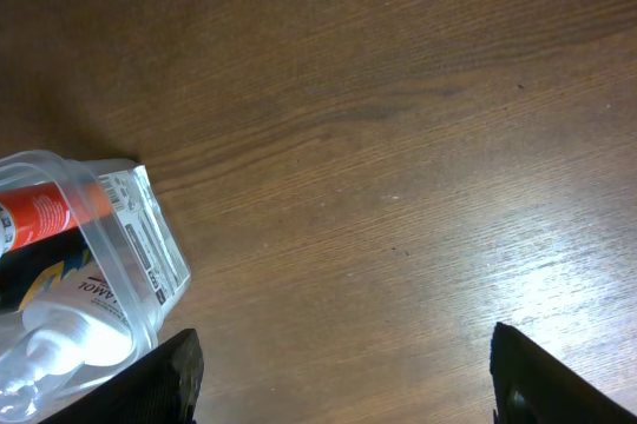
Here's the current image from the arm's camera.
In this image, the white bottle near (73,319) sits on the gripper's left.
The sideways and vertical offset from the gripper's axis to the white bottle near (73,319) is 5.6 inches to the left and 2.7 inches down.
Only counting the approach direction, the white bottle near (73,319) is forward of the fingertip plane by 3.6 inches.
